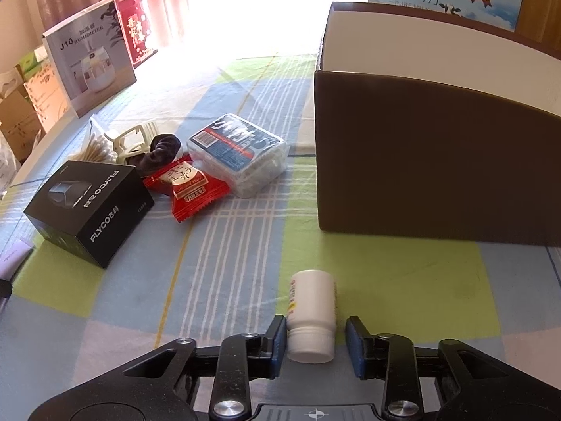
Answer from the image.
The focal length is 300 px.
Give me the width of the white bottle at (311, 316), please. A rough figure will do. Close to 2 cm.
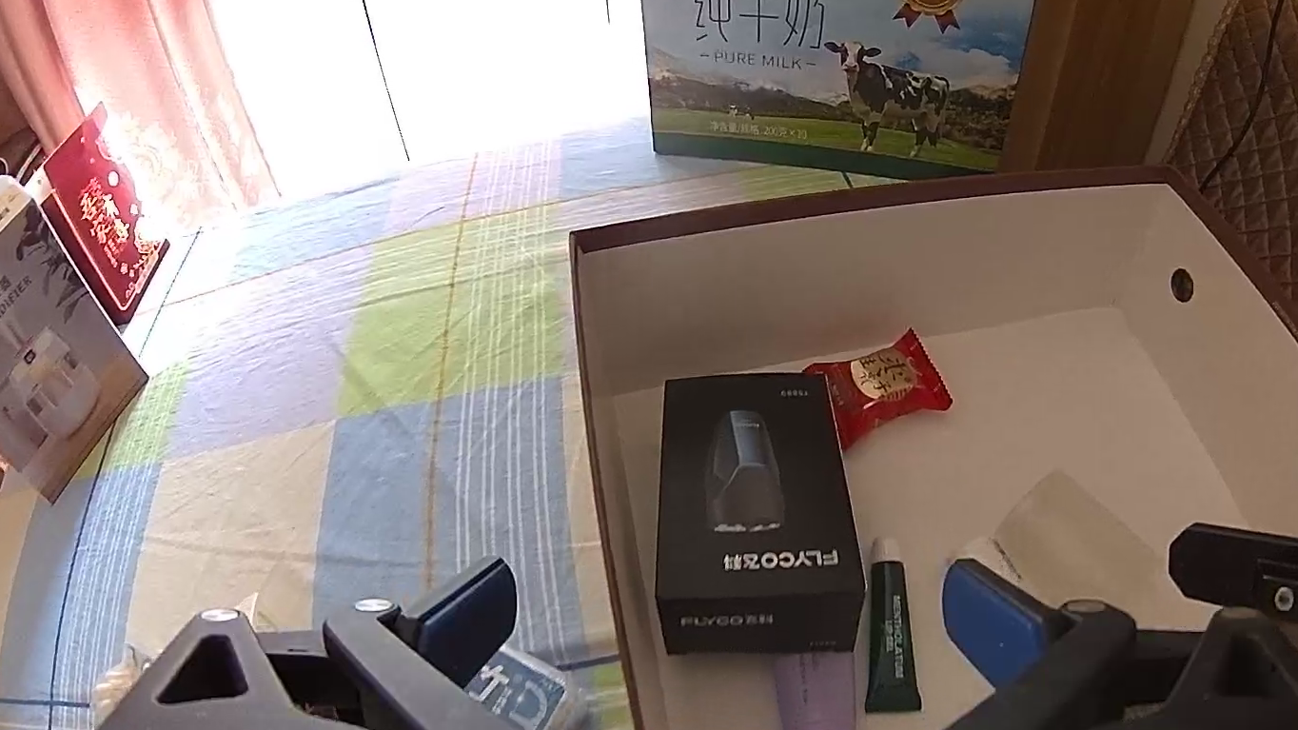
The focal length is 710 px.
Give me the width of the black shaver box at (757, 568), please. A rough figure will do. Close to 8 cm.
